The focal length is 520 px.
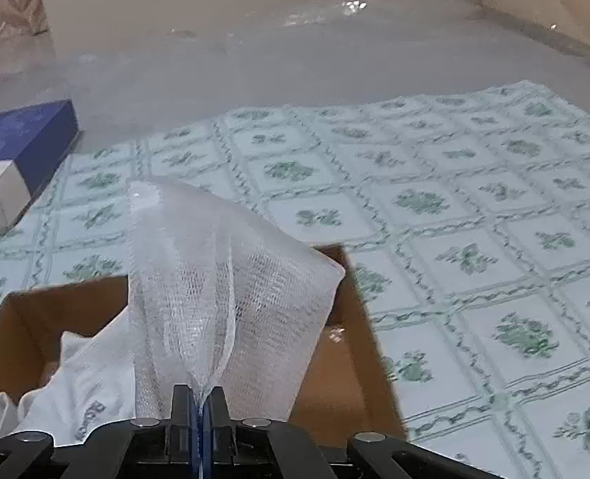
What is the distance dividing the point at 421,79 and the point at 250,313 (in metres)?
0.739

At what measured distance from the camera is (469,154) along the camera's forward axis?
1.882 ft

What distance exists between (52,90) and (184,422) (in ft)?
3.219

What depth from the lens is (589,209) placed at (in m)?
0.480

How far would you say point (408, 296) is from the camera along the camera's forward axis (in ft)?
1.251

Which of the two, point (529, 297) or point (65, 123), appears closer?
point (529, 297)

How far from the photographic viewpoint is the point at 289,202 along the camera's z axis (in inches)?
19.03

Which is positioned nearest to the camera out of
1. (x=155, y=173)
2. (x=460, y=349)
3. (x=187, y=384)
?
(x=187, y=384)

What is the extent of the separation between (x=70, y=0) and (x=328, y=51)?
0.696 m

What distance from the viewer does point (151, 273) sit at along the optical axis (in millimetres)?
164

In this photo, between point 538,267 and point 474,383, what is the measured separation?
0.484ft

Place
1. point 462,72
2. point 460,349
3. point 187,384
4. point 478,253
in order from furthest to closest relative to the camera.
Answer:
point 462,72
point 478,253
point 460,349
point 187,384

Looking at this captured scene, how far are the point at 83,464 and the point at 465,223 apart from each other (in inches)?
16.86

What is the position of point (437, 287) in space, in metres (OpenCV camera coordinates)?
(0.110, 0.035, 0.389)

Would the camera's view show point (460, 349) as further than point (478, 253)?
No

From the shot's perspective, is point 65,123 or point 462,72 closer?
point 65,123

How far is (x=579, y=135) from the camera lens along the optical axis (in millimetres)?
627

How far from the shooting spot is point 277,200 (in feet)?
1.597

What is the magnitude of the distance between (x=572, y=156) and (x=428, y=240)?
0.964ft

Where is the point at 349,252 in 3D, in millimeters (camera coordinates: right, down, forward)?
(45, 10, 426)

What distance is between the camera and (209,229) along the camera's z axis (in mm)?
173

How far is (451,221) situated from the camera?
461 millimetres

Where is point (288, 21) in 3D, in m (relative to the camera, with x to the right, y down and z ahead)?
(0.001, -0.524, 1.184)
